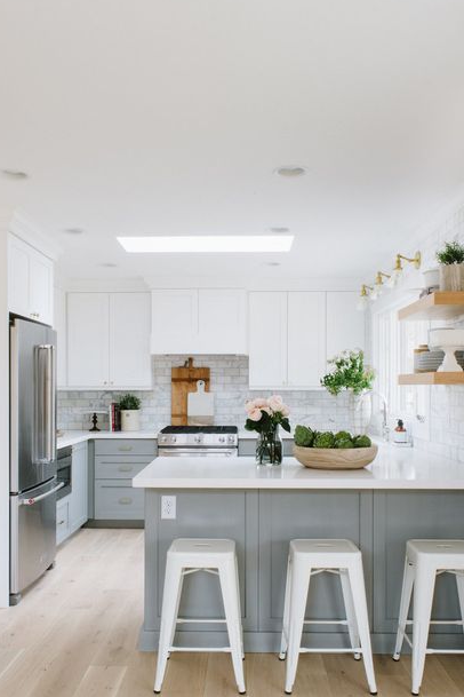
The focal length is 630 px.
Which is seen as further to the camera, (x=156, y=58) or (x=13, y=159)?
(x=13, y=159)

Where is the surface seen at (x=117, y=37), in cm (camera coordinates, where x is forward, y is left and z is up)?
(205, 36, 98)

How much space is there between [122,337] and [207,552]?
394cm

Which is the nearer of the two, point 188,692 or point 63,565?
point 188,692

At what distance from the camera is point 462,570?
2883mm

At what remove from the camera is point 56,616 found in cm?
363

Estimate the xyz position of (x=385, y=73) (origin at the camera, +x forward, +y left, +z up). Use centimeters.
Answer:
(232, -54, 97)

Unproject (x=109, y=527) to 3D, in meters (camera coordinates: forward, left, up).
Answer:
(5.99, 1.20, -1.74)

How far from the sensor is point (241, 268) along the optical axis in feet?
19.0

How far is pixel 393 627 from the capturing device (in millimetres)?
3135

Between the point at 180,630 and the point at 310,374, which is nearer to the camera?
the point at 180,630

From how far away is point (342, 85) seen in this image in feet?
7.88

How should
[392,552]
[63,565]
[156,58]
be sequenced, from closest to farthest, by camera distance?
[156,58] < [392,552] < [63,565]

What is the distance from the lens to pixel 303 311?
6.37 m

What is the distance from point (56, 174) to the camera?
332cm

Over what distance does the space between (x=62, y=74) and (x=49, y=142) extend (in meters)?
0.65

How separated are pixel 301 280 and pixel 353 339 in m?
0.79

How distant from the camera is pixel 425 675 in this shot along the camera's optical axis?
2874mm

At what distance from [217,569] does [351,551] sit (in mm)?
613

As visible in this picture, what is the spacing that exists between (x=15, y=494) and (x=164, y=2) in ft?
9.84

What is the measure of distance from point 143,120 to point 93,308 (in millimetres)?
3945

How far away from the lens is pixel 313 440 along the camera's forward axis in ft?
11.2

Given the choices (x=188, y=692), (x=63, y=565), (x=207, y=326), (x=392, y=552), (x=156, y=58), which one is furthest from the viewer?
(x=207, y=326)
